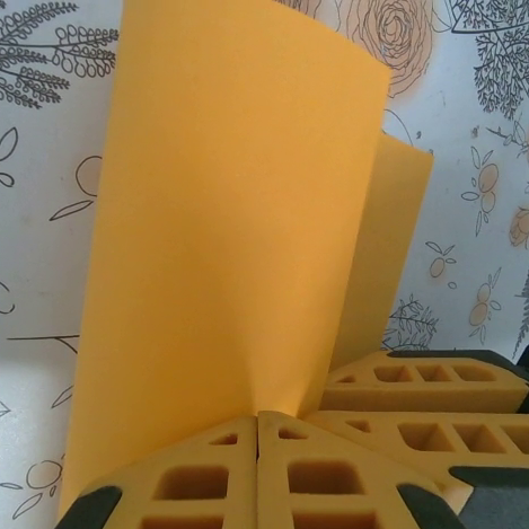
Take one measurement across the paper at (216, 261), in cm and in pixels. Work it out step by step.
Actual size ≈ 6.0 cm
Edge pixels: (92, 244), (347, 279)
Size in the image = √((347 - 92)² + (279 - 244)²) = 257 px
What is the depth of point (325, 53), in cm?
9.0
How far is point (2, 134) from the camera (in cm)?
9.0
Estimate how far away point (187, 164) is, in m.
0.082
